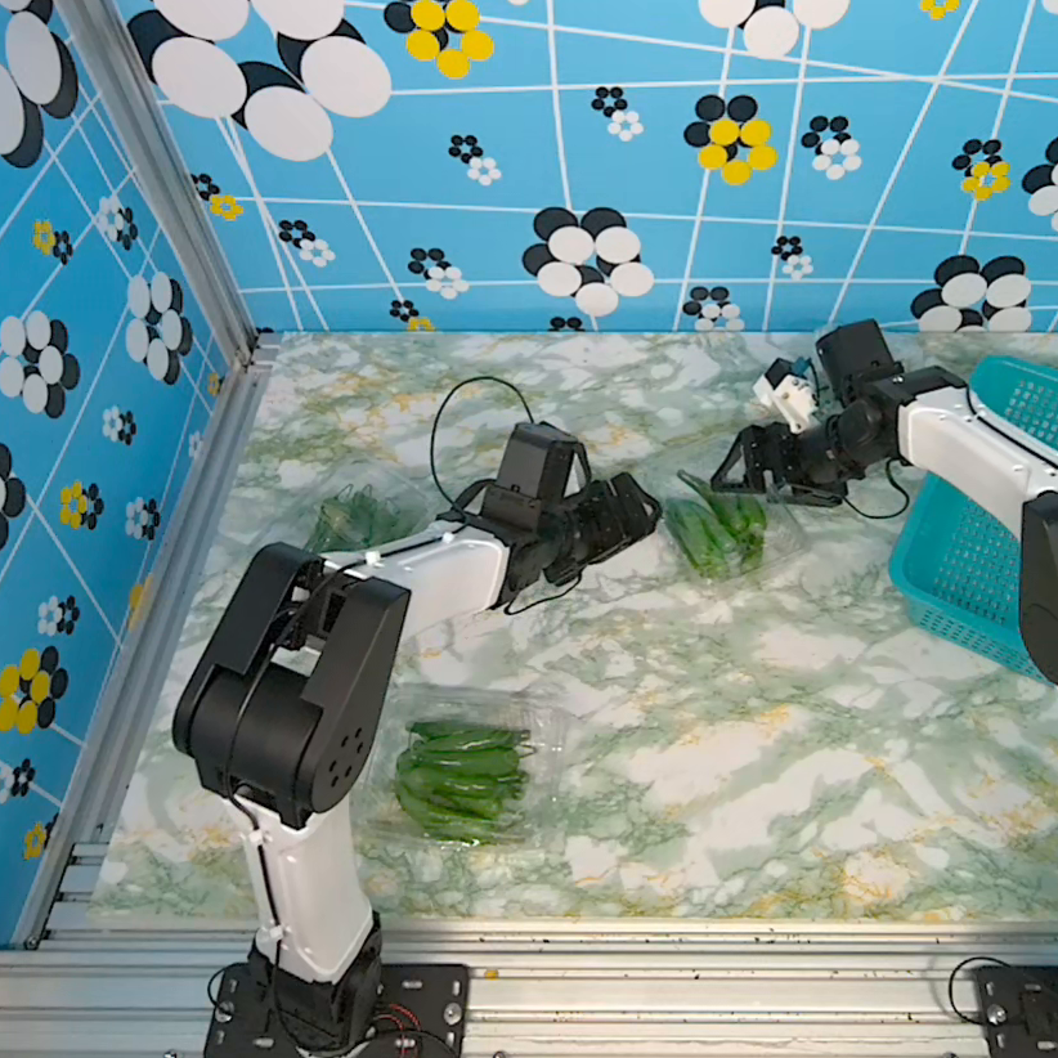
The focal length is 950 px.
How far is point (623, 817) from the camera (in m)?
0.853
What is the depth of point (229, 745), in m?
0.502
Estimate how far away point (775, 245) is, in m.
1.167
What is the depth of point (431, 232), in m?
1.145
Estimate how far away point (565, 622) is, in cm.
97.6
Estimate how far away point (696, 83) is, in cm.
99.8
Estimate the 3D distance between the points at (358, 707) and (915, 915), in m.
0.551
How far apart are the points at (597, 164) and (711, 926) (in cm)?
77.8
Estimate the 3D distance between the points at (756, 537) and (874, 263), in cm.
40.1
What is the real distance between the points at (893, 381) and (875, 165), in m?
0.378
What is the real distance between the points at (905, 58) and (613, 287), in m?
0.438
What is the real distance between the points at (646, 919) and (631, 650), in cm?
24.6
